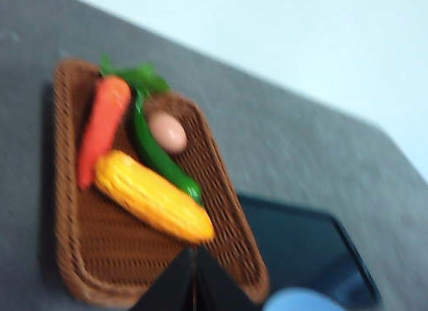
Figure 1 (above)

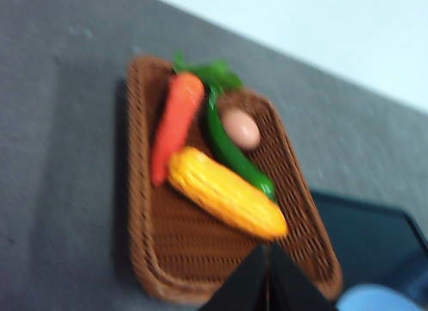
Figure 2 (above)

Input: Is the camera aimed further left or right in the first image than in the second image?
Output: right
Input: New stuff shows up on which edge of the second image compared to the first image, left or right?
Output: left
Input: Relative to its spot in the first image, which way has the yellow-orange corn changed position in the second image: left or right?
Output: right
